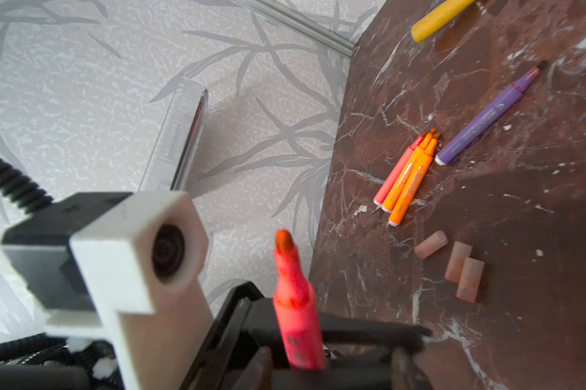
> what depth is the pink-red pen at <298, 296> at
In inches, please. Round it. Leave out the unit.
4
